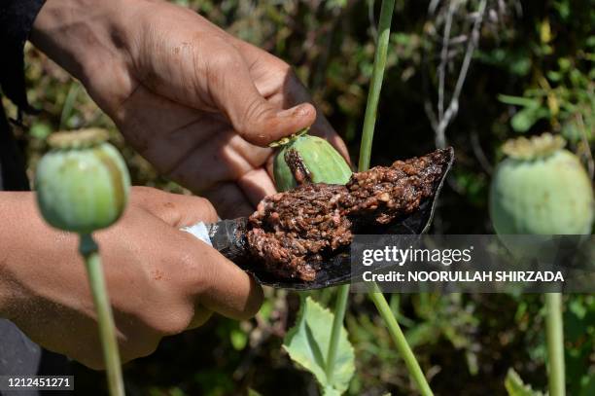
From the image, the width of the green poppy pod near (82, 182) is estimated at 4.3 centimetres.
